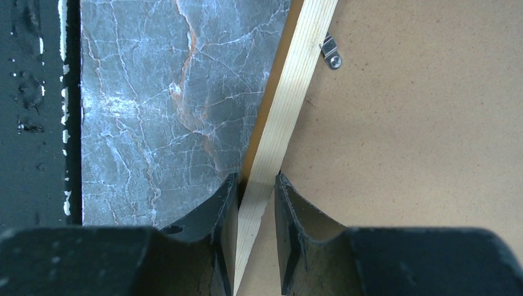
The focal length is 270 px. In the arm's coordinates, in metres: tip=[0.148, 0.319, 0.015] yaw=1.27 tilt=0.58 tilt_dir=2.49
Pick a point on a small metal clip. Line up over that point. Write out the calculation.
Small metal clip: at (329, 49)
Where the gripper would land: (257, 178)
Gap right in the image ≈ 0.035 m
Gap up in the image ≈ 0.069 m
Image right, in the arm's axes = (cos(yaw), sin(yaw)) = (cos(1.27), sin(1.27)) = (0.296, 0.955)
Image up, in the arm's axes = (-sin(yaw), cos(yaw)) = (-0.955, 0.296)
Move = gap right · image right + gap up · image up = 0.035 · (0.296, 0.955) + 0.069 · (-0.955, 0.296) = (-0.056, 0.054) m
New position = tip + move = (0.148, 0.319) + (-0.056, 0.054) = (0.092, 0.373) m
Distance to move = √((-0.056)² + 0.054²) = 0.078 m
Lined up to begin with (within 0.02 m)? 0.078 ≥ 0.02, so no
